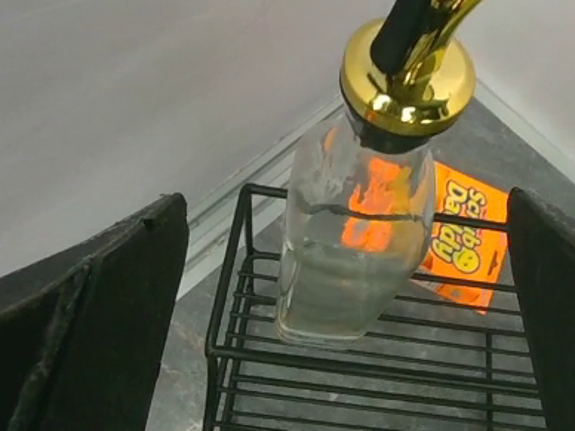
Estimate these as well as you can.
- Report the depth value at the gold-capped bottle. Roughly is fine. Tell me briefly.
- Roughly 21 cm from the viewpoint.
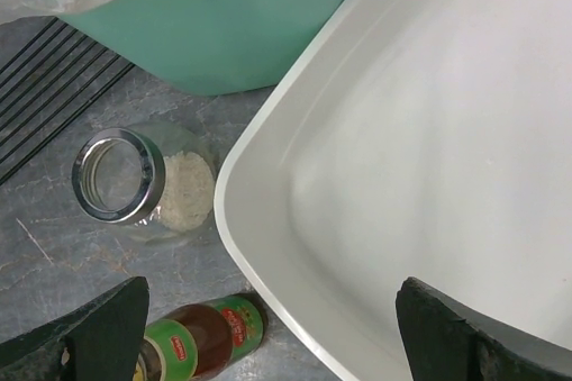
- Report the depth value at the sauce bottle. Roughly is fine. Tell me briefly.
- Roughly 26 cm from the viewpoint.
